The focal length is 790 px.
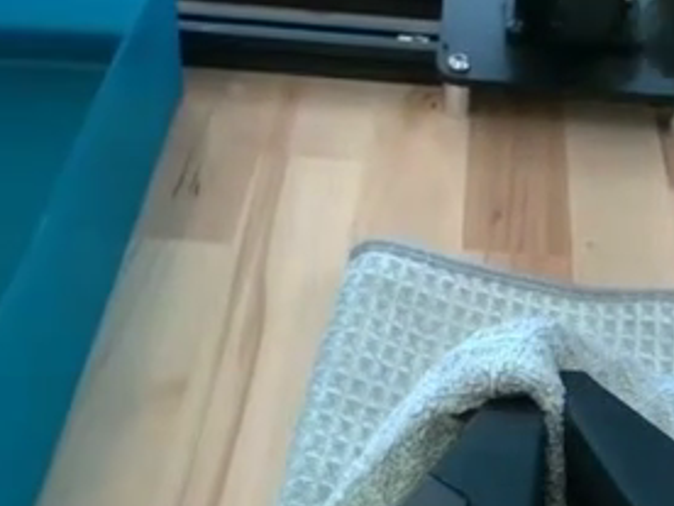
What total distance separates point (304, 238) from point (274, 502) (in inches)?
4.21

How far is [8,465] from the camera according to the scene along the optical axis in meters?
0.220

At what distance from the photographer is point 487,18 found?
367 millimetres

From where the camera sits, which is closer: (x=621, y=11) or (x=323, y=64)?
(x=621, y=11)

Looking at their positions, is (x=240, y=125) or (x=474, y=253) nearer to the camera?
(x=474, y=253)

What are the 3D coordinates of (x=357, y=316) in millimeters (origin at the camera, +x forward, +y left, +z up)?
(279, -8, -22)

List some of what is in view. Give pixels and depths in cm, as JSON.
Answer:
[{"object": "grey towel", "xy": [521, 385], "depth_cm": 9.4}]

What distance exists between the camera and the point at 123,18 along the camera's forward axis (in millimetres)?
363

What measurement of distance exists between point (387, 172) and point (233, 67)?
0.325ft

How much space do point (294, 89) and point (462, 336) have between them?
6.16 inches

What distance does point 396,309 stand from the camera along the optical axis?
0.924 ft

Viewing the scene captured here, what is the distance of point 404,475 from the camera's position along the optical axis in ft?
0.344

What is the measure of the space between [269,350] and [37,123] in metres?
0.157

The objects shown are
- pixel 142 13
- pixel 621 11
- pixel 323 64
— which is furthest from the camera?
pixel 323 64

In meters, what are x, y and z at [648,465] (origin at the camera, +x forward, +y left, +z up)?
(0.072, -0.030, -0.020)

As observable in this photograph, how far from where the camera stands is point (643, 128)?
13.65 inches

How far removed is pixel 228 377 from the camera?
0.271 m

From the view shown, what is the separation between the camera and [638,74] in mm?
339
